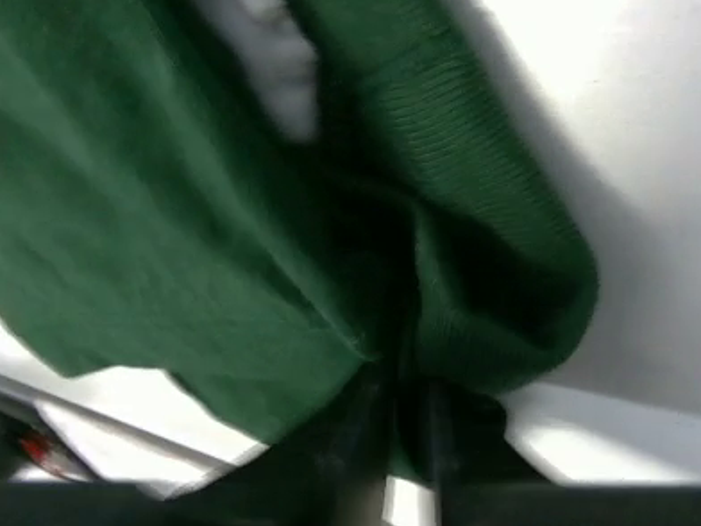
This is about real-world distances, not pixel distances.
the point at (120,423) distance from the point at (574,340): 0.312 m
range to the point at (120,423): 0.370 m
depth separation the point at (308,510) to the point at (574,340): 0.029 m
